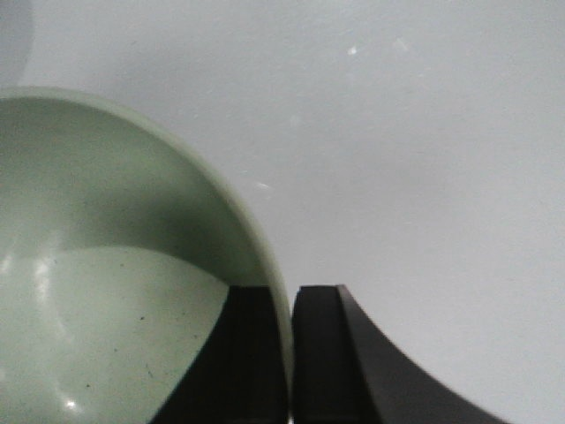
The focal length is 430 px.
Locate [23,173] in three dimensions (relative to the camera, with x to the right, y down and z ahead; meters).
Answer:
(-0.087, -0.010, 0.149)

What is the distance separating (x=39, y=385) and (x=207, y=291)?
69mm

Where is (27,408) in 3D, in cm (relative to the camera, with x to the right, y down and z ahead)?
(-8.8, 7.2, 15.3)

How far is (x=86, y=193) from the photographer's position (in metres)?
0.16

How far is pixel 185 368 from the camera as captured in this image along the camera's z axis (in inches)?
6.38

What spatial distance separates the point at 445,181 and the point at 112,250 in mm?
164

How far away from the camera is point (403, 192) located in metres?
0.23

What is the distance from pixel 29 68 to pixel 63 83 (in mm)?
23

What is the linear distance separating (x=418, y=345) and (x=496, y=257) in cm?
6.0

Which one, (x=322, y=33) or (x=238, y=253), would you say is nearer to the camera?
(x=238, y=253)

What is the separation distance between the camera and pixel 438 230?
0.741 feet

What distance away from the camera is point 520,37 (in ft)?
0.75

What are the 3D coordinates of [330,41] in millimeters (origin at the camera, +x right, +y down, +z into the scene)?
(28, -87, 237)

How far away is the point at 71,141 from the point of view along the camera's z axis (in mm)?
144

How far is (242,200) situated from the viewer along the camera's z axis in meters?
0.24

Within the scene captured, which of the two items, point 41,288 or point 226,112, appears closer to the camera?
point 41,288

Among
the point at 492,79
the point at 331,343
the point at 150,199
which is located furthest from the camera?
the point at 492,79

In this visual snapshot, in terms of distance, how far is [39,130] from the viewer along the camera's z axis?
0.448ft

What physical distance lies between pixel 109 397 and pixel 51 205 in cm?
7.5

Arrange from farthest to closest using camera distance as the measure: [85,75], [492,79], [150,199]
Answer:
[85,75], [492,79], [150,199]

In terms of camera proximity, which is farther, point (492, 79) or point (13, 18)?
point (13, 18)

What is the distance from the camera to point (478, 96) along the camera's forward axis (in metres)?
0.23

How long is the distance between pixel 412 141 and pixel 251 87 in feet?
0.30
